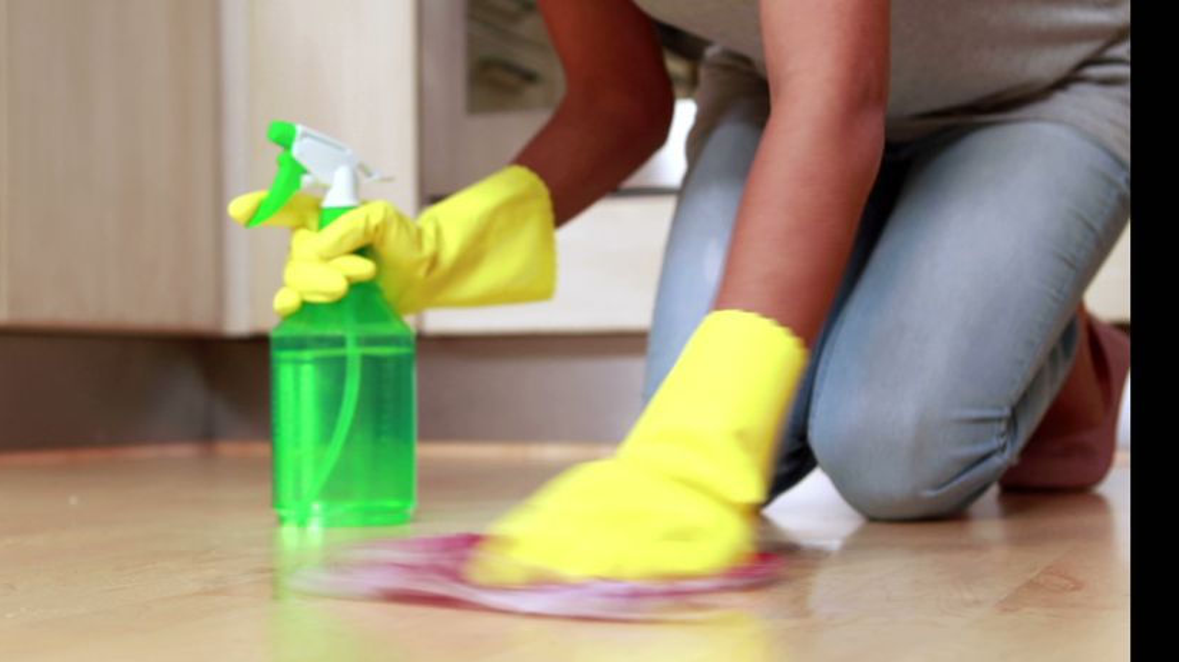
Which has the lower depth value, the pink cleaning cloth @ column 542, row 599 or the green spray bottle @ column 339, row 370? pink cleaning cloth
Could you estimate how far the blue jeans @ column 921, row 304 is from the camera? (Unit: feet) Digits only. 5.8
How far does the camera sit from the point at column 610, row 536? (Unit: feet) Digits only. 4.5
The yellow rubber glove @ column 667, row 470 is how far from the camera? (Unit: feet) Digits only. 4.6
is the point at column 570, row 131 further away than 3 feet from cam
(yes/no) yes
